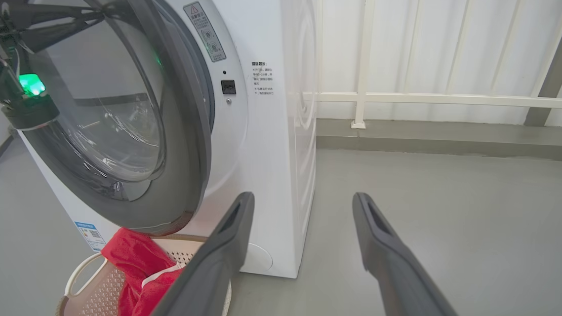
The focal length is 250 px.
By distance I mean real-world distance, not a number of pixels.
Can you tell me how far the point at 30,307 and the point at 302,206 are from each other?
26.91 inches

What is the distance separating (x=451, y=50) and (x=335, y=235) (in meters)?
0.945

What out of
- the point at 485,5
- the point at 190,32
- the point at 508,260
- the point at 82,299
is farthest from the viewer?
the point at 485,5

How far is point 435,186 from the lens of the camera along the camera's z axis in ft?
2.830

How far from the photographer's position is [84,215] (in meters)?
0.614

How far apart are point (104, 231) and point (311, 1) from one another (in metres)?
0.718

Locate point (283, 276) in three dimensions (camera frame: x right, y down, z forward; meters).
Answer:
(0.004, 0.267, 0.562)

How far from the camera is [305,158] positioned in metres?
0.580

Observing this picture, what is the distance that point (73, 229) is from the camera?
813 millimetres

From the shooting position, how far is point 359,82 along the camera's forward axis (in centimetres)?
108.6

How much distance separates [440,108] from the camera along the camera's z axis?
1.186 metres

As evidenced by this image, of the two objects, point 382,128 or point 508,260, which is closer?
point 508,260

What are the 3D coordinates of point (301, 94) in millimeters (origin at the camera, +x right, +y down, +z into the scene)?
(38, -120, 472)

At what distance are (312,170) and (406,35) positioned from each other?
2.528 feet

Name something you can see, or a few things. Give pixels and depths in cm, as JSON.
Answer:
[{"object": "washing machine", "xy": [275, 154], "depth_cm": 40.7}, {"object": "white railing", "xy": [427, 98], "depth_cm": 106.2}, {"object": "small blue label sticker", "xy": [88, 233], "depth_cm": 65.0}]

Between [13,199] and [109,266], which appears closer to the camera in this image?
[109,266]

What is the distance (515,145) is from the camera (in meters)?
0.993

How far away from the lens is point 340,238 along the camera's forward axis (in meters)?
0.678
